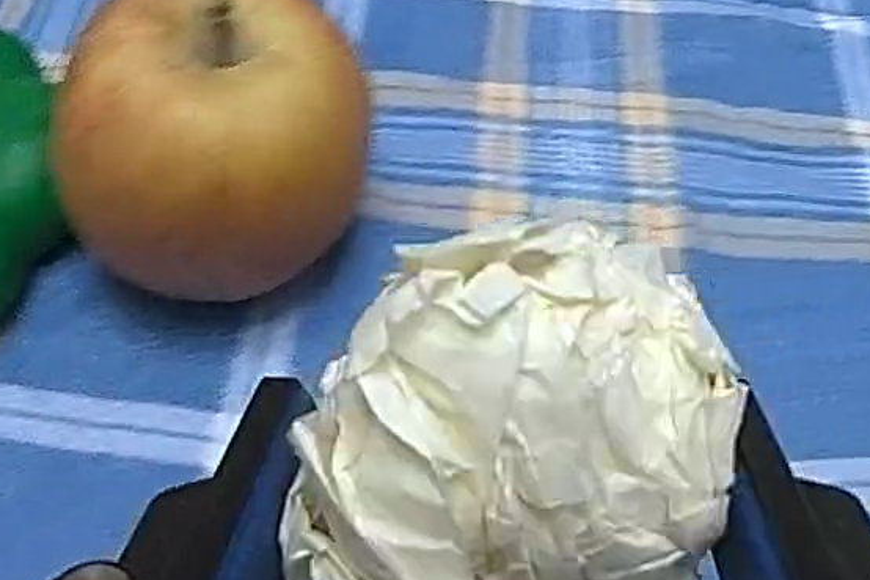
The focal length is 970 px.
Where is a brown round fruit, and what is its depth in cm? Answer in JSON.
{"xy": [209, 146], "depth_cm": 16.8}
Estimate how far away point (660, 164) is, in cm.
24.3
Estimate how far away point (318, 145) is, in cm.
18.0
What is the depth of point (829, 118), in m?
0.261
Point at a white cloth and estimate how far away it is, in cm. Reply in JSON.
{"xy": [514, 445], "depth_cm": 8.7}
